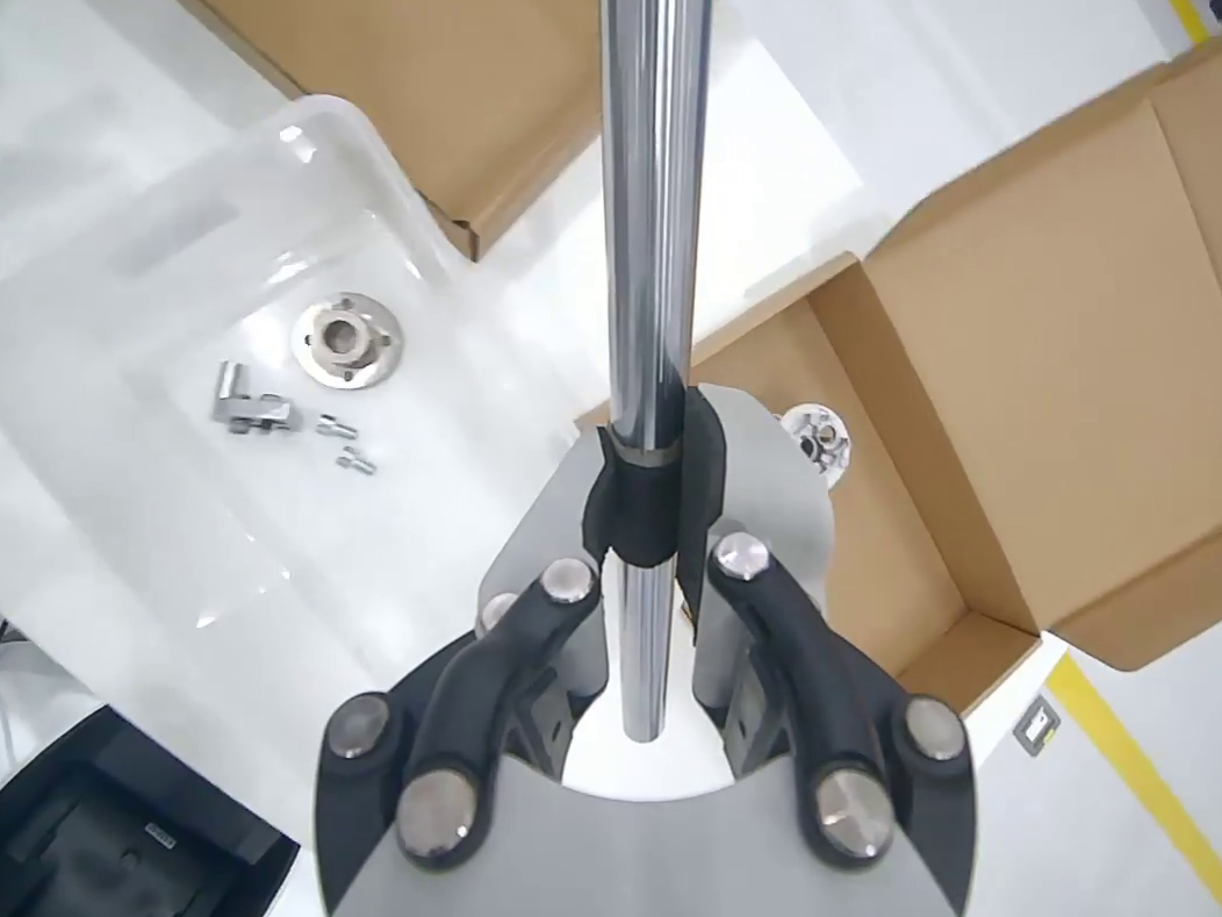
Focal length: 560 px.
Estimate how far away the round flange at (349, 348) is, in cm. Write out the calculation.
Physical size ~ 5.6 cm
Endpoints: (330, 297), (364, 386)
Apparent size = sqrt((364 - 330)**2 + (386 - 297)**2) = 95 px
Depth = focal length * physical size / apparent size = 560 * 5.6 / 95 = 33.0 cm
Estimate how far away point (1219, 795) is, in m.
1.646
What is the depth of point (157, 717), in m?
0.300
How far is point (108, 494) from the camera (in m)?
0.297
